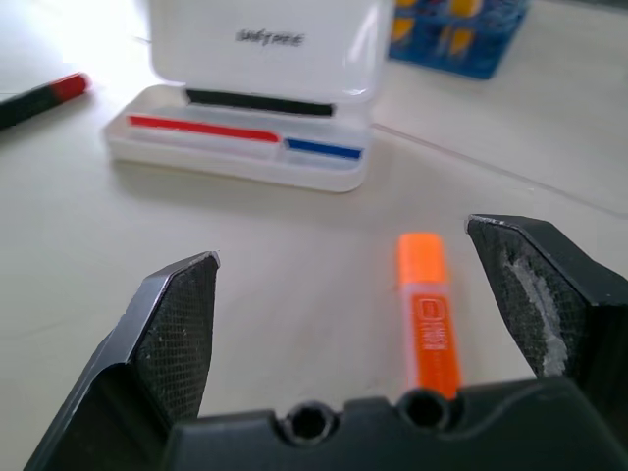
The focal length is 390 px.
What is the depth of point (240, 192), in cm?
24.7
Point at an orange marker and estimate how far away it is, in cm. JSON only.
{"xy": [430, 339], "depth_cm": 18.0}
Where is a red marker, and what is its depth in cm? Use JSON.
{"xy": [37, 100], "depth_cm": 29.9}
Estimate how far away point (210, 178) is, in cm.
25.5
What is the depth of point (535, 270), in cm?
7.1
